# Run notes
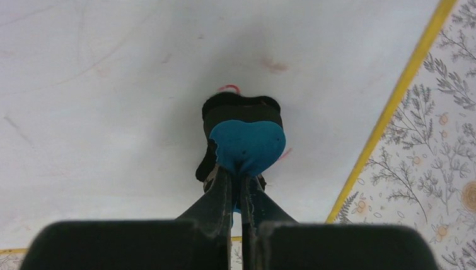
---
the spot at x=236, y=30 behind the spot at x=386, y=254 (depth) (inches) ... 3.0
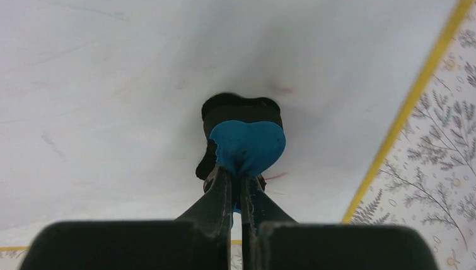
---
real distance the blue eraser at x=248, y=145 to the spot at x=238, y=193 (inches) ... 1.0
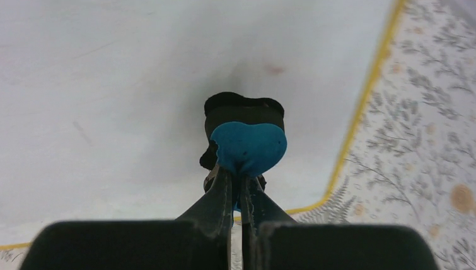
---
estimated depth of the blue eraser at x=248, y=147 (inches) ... 4.8
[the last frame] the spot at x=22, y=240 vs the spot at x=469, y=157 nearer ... spot at x=22, y=240
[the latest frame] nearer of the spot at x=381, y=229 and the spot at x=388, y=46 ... spot at x=381, y=229
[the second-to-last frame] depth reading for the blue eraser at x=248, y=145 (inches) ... 4.7
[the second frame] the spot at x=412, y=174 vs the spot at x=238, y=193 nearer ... spot at x=238, y=193
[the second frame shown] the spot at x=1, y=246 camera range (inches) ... 10.0
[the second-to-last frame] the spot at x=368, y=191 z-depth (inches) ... 11.8
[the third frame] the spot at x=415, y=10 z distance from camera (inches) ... 16.0
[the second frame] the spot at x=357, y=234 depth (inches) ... 1.3
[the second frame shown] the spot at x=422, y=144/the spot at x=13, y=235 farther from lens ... spot at x=422, y=144
